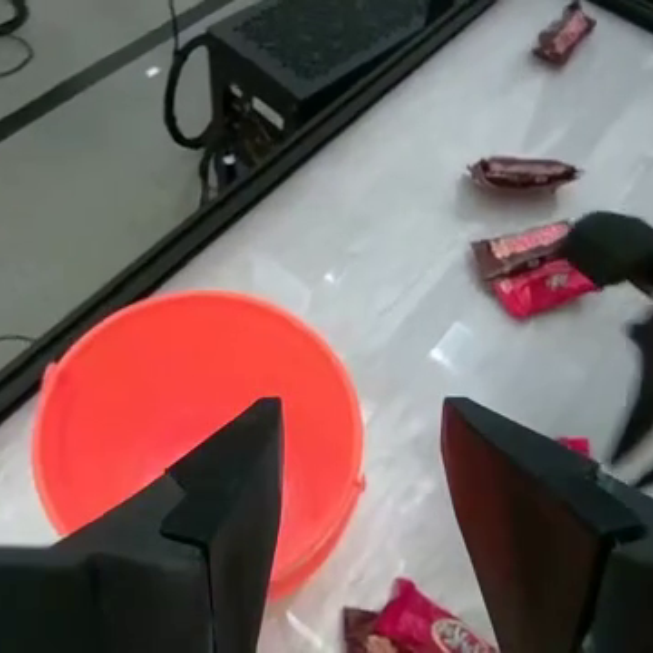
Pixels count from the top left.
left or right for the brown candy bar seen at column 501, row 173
right
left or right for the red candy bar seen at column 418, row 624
right
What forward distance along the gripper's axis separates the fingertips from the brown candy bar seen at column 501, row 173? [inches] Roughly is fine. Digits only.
16
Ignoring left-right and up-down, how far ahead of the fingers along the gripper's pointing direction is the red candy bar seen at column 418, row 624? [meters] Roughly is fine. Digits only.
0.16
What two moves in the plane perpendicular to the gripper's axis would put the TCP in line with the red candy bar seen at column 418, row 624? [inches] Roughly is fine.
2 to the right; 8 down
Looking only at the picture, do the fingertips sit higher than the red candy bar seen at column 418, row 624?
yes
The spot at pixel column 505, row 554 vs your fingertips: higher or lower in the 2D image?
lower
